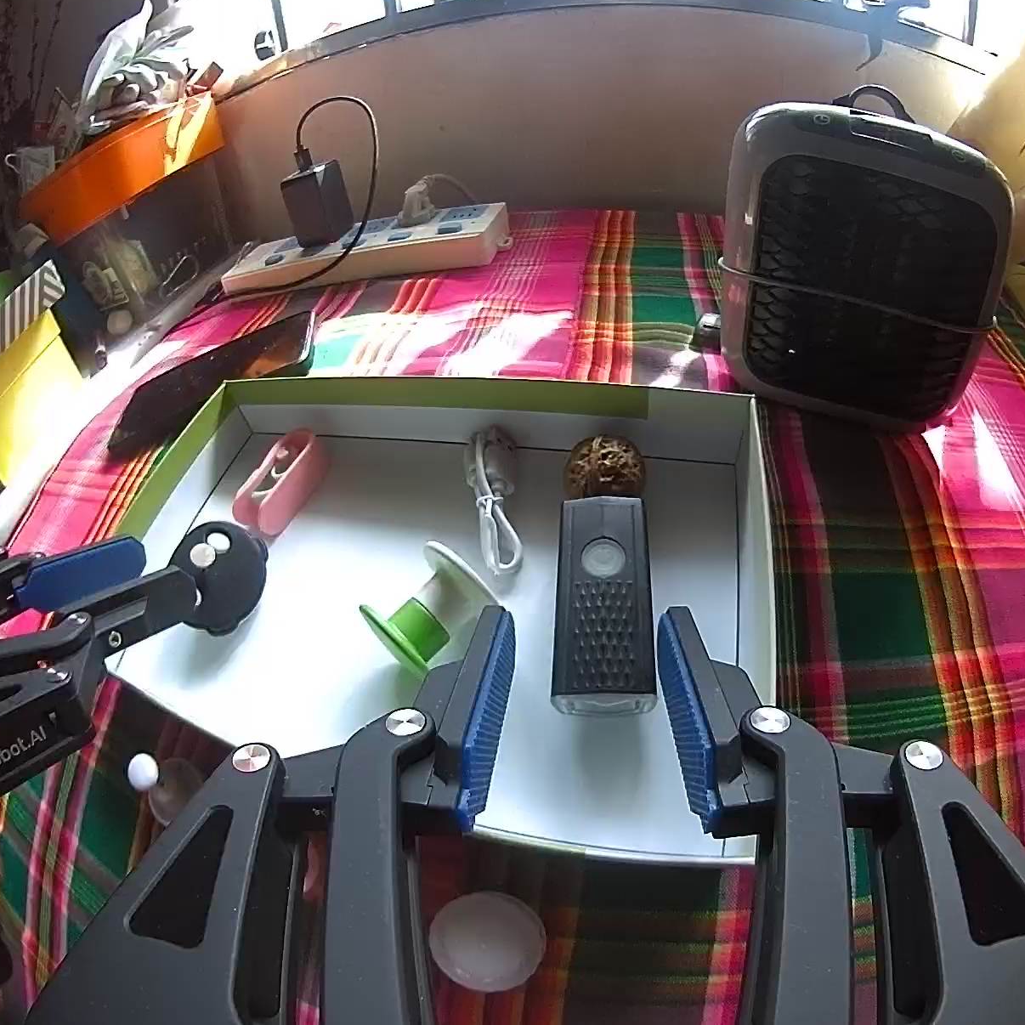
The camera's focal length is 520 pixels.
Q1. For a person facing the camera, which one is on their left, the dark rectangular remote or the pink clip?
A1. the dark rectangular remote

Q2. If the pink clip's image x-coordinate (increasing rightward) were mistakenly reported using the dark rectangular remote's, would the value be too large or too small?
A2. too large

